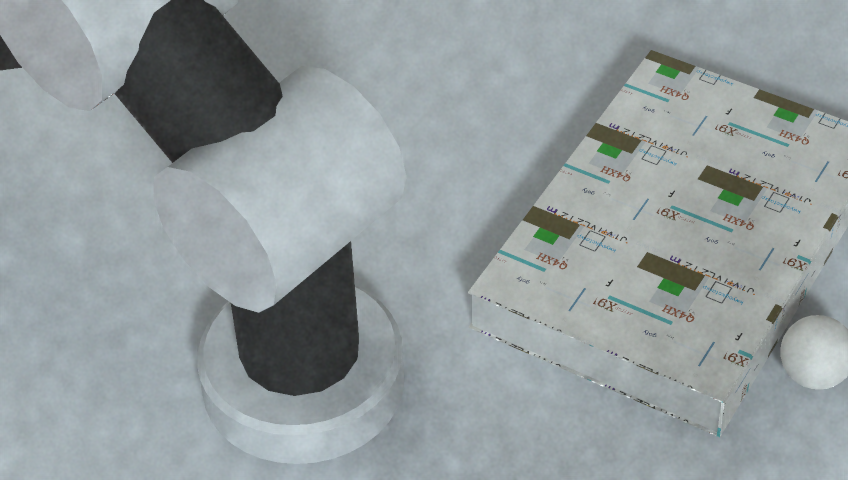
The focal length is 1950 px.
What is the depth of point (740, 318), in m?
1.128
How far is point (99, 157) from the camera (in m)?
1.278
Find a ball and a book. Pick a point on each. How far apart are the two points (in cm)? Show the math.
Ball: pixel (816, 352), depth: about 110.4 cm
Book: pixel (674, 242), depth: about 116.9 cm
Gap across the image: about 9.5 cm
Depth gap = 116.9 - 110.4 = 6.5 cm
Straight-line distance = sqrt(gap across the image^2 + depth gap^2) = sqrt(9.5^2 + 6.5^2) = 11.5 cm
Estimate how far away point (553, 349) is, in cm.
114.4
